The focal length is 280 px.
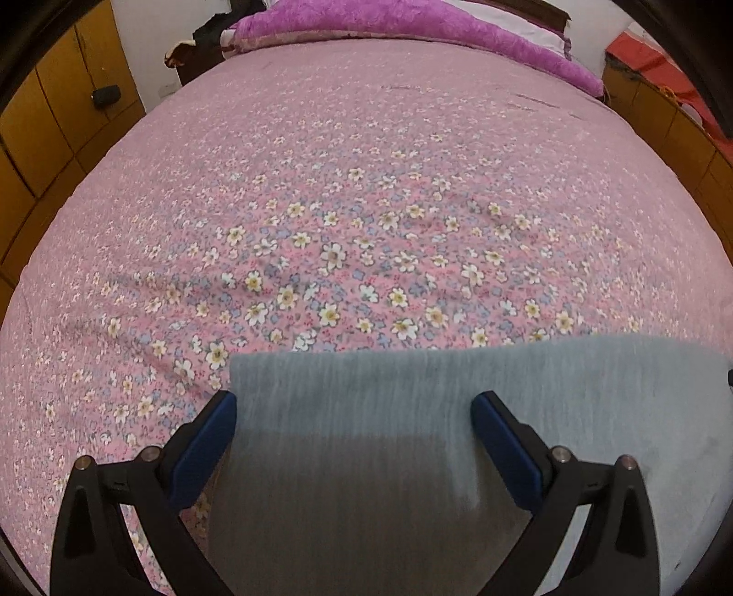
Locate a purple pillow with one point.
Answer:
(412, 23)

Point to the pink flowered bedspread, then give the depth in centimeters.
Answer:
(366,206), 14.0 centimeters

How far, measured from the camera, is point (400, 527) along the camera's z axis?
72 mm

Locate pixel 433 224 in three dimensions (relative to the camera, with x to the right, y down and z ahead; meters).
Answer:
(0.039, -0.044, 0.132)

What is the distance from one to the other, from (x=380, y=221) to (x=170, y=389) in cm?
12.3

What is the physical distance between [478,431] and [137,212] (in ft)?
0.834

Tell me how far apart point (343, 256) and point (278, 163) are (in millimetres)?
102

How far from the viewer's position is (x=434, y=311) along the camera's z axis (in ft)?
0.355

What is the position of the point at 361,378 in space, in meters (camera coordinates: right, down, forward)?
(0.002, 0.023, 0.098)

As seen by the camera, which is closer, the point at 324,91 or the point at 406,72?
the point at 324,91

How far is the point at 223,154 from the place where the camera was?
0.620 feet

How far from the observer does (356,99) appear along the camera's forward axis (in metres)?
0.237

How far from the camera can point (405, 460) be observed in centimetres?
8.4

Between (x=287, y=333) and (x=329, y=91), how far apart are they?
0.313 m

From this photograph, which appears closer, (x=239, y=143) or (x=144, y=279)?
(x=144, y=279)

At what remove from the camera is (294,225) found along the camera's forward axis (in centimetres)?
13.5

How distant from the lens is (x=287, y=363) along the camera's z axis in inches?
3.97

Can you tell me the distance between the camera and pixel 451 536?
6.8 cm
